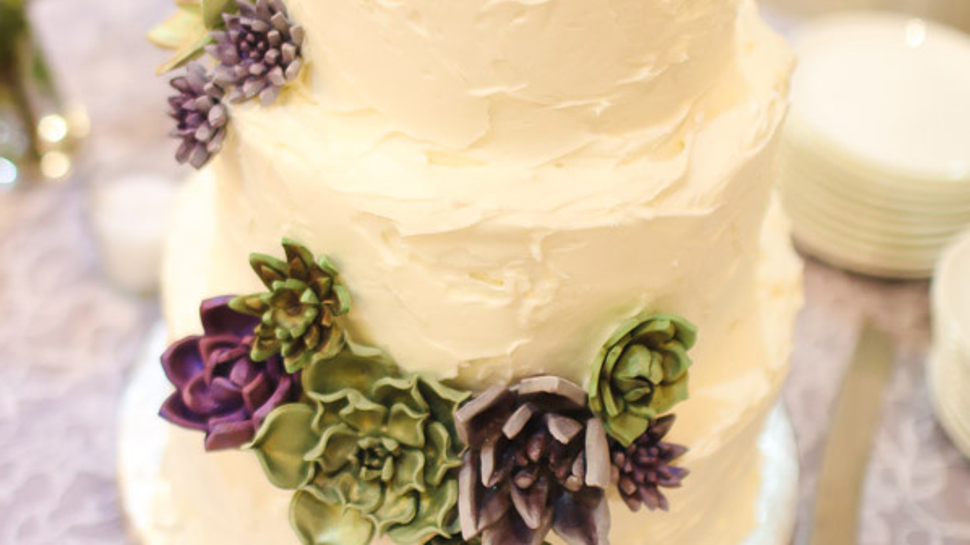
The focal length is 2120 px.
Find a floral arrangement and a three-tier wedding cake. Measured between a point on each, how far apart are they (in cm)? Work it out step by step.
Floral arrangement: pixel (427, 435), depth ~ 76.7 cm
Three-tier wedding cake: pixel (482, 175), depth ~ 74.4 cm
Gap in the image plane ~ 9.5 cm
Depth gap = 76.7 - 74.4 = 2.3 cm
Total distance = sqrt(gap in the image plane**2 + depth gap**2) = sqrt(9.5**2 + 2.3**2) = 9.8 cm
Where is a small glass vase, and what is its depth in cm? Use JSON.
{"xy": [20, 104], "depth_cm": 108.7}
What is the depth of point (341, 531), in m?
0.786
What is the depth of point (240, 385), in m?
0.779
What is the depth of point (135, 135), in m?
1.124
